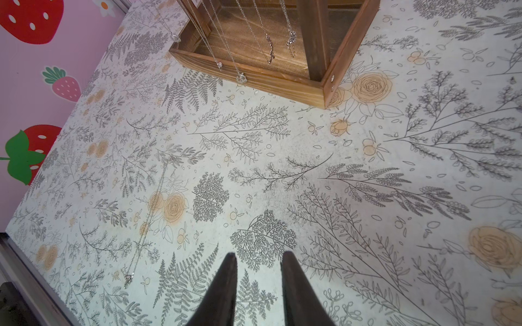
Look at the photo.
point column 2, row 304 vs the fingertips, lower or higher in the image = lower
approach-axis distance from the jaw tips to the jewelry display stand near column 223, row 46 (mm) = 324
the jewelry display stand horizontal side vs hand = left
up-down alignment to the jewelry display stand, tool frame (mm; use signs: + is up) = +111
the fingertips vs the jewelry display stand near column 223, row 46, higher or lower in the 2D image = lower
